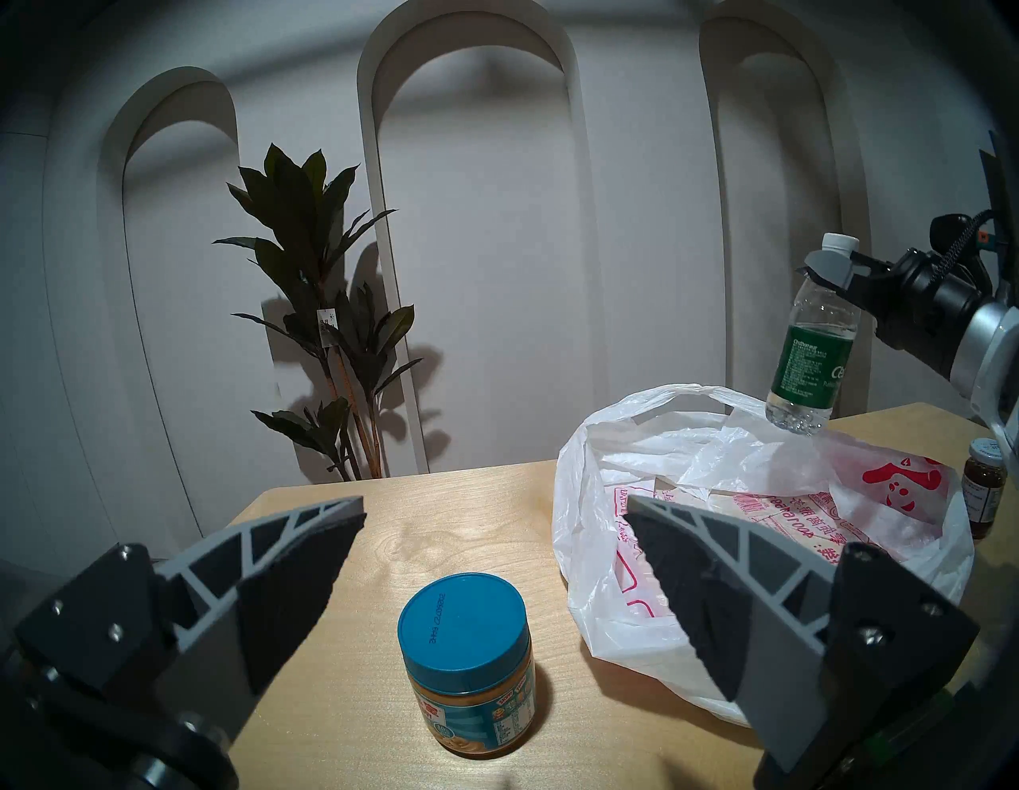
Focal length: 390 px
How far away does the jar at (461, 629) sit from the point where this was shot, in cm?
20.1 cm
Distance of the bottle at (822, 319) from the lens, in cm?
29.1 cm
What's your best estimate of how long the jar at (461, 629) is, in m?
0.107 m
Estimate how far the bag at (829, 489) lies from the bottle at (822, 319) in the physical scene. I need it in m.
0.195 m
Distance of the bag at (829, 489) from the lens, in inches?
14.2 in
